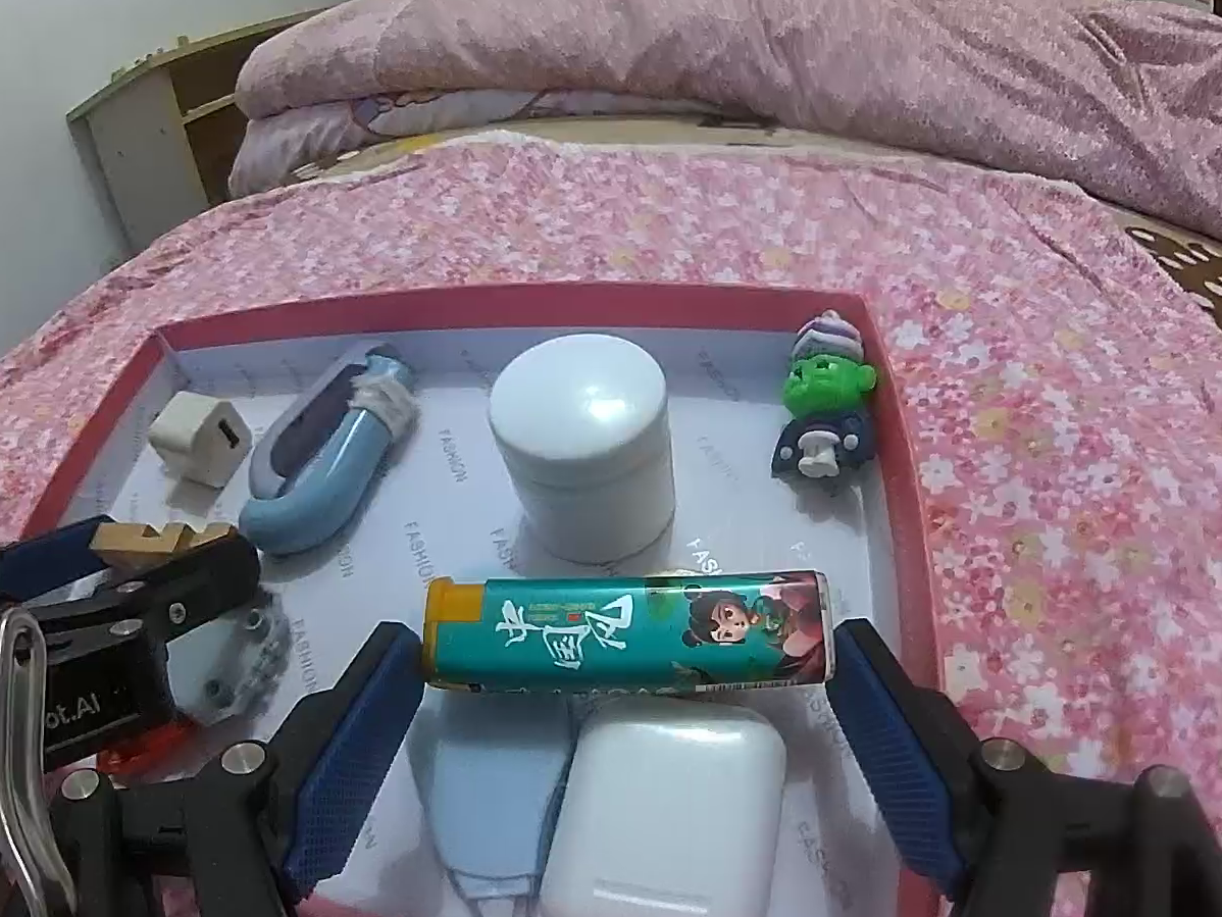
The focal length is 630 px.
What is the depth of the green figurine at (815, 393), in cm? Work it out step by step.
True span ≈ 2.2 cm
Opposite edges: (783, 391), (865, 398)
Apparent span = √((865 - 783)² + (398 - 391)²) = 82 px
Distance = focal length × true span / apparent span = 630 × 2.2 / 82 = 16.9 cm
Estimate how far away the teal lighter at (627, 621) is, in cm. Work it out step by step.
True span ≈ 2.1 cm
Opposite edges: (626, 579), (629, 690)
Apparent span = √((629 - 626)² + (690 - 579)²) = 111 px
Distance = focal length × true span / apparent span = 630 × 2.1 / 111 = 11.9 cm
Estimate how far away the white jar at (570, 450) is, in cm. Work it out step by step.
True span ≈ 3.7 cm
Opposite edges: (502, 455), (669, 443)
Apparent span = √((669 - 502)² + (455 - 443)²) = 167 px
Distance = focal length × true span / apparent span = 630 × 3.7 / 167 = 14.0 cm
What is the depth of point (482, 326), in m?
0.201
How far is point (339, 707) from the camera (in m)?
0.084
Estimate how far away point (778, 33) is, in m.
0.502
